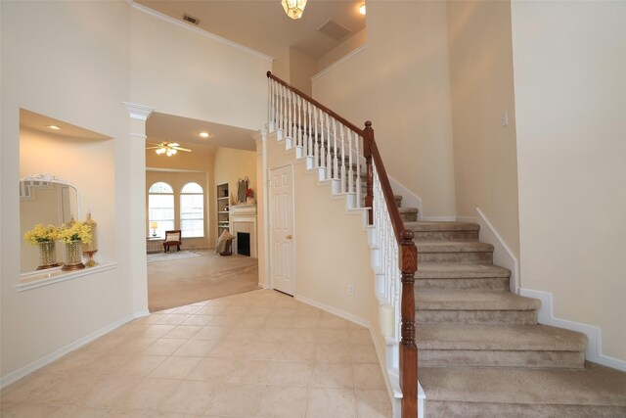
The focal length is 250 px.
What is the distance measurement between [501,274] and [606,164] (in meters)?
1.14

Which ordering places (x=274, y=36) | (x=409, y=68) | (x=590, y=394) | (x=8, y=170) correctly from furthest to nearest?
(x=274, y=36) > (x=409, y=68) > (x=8, y=170) > (x=590, y=394)

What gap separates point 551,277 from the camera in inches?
84.6

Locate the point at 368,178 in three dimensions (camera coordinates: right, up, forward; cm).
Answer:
(56, 31, 259)

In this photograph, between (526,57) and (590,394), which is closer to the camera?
(590,394)

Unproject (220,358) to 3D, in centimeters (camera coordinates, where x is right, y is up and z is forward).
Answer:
(-84, -137, 232)

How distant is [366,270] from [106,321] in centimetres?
307

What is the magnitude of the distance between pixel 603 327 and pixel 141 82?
5387mm

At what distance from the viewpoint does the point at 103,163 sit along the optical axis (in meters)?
3.16

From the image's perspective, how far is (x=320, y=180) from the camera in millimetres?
3471

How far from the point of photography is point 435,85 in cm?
364

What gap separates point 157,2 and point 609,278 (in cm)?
668

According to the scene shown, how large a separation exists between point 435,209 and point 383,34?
2.98 m

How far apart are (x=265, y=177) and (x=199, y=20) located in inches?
127

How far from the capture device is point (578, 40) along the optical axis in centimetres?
202

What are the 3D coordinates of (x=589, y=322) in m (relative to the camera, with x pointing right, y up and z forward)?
(2.13, -0.87, 1.96)

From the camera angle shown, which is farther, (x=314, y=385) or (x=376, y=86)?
(x=376, y=86)

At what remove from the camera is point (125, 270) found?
10.6 feet

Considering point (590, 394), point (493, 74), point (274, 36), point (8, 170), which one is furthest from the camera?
point (274, 36)

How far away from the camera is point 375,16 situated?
4297 millimetres

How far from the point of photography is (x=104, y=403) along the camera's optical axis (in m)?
1.80

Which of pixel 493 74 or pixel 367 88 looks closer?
pixel 493 74

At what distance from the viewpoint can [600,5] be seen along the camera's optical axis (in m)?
1.94
